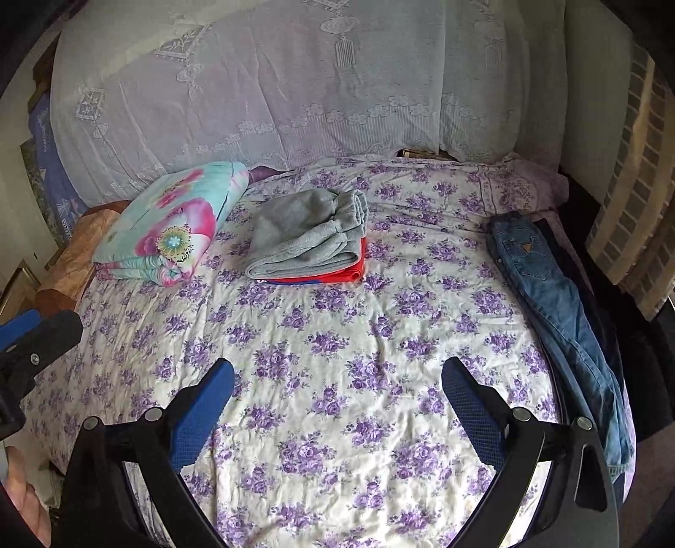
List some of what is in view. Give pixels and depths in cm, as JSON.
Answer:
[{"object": "unfolded jeans", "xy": [549, 287], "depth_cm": 42.0}]

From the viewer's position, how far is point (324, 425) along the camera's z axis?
33.8 centimetres

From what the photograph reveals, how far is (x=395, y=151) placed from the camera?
63.7 cm

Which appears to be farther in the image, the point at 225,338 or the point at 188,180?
the point at 188,180

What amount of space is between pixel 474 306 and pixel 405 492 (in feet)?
1.16

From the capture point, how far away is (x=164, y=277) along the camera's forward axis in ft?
1.67

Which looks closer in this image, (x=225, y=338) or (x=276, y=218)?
(x=225, y=338)

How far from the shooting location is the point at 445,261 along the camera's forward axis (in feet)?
1.76

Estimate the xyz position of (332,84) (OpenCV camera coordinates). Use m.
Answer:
(-0.017, -0.522, 0.519)

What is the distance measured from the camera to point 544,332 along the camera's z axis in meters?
0.37

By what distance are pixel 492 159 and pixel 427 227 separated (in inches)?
12.59

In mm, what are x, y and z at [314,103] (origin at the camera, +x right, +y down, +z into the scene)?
(-65, -493, 571)

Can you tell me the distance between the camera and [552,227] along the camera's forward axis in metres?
0.51

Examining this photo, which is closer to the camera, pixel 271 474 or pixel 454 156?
pixel 271 474

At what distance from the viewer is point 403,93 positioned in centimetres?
49.9

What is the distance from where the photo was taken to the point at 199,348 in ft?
1.42

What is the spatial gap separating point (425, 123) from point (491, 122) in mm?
199

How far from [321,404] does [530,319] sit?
16.70 inches
